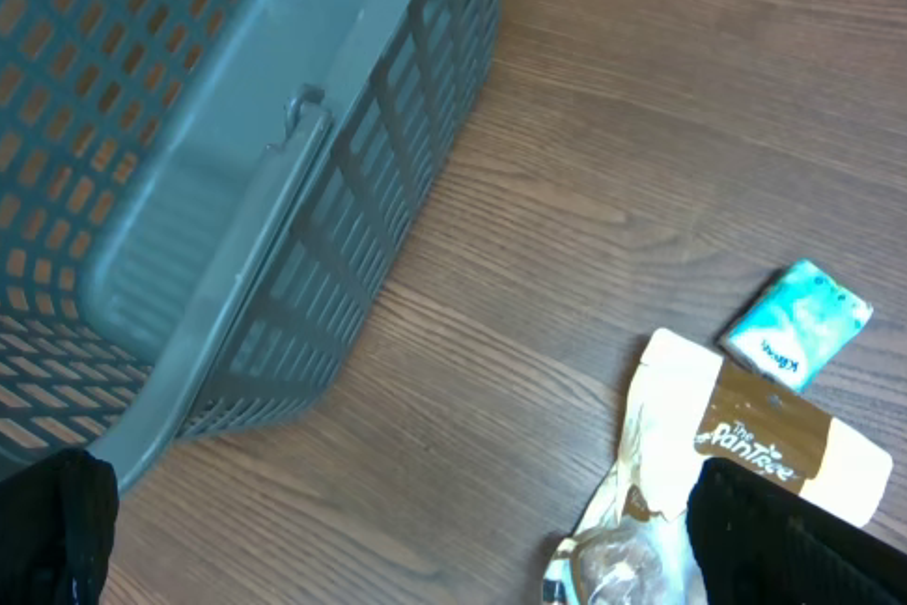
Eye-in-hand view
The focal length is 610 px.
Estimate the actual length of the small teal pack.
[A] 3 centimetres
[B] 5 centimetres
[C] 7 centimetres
[C] 7 centimetres

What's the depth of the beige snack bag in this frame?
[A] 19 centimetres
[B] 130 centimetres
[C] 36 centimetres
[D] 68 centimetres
[C] 36 centimetres

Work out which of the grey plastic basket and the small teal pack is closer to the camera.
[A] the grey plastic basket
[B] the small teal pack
[B] the small teal pack

